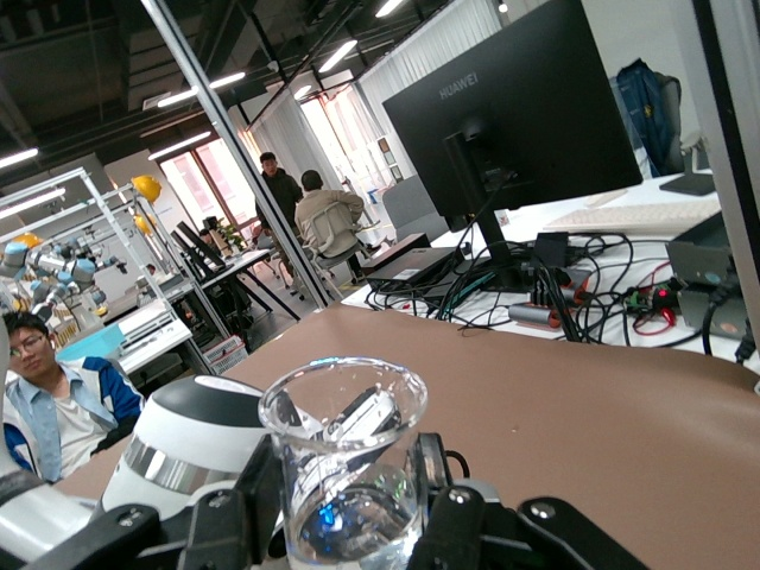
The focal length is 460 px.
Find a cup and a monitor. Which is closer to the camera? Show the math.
Cup: pixel (341, 416), depth ≈ 16.4 cm
Monitor: pixel (513, 125), depth ≈ 82.9 cm
Comparison: 16.4 < 82.9
Closer: cup
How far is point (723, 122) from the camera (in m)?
0.327
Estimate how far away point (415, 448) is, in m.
0.140
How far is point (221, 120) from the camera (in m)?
1.238
